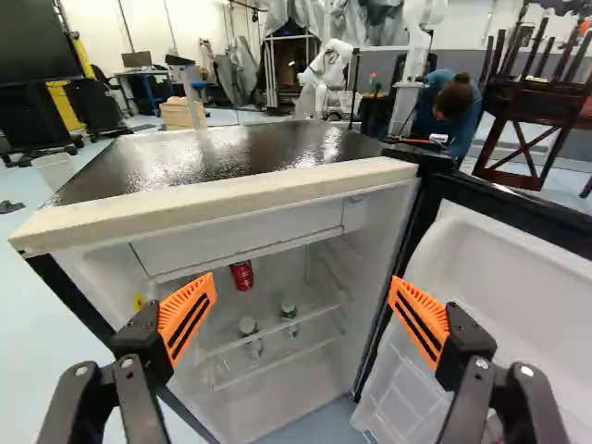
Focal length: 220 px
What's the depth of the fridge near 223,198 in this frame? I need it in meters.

Its depth is about 0.22 m.

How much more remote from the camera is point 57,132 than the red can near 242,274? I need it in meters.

by 2.51 m

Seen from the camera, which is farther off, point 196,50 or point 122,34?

Point 196,50 sits farther back.

